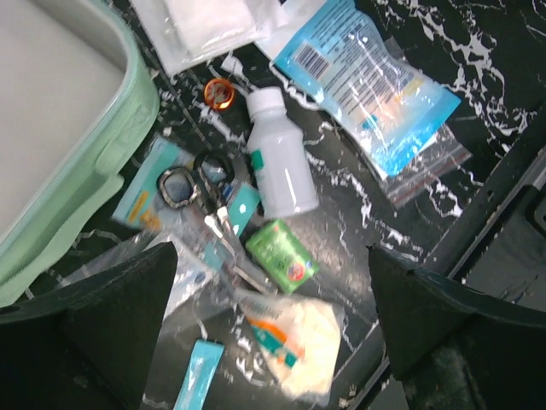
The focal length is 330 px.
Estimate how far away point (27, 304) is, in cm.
7.9
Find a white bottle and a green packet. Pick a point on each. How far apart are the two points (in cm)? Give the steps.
White bottle: pixel (278, 167), depth ≈ 25.1 cm
Green packet: pixel (282, 254), depth ≈ 27.9 cm
Difference in the image plane ≈ 6.9 cm
Depth difference = 27.9 - 25.1 = 2.8 cm
Distance = √(difference in the image plane² + depth difference²) = √(6.9² + 2.8²) = 7.4 cm
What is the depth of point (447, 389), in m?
0.081
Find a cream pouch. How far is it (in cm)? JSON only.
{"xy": [299, 342], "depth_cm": 28.3}
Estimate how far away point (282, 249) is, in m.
0.279
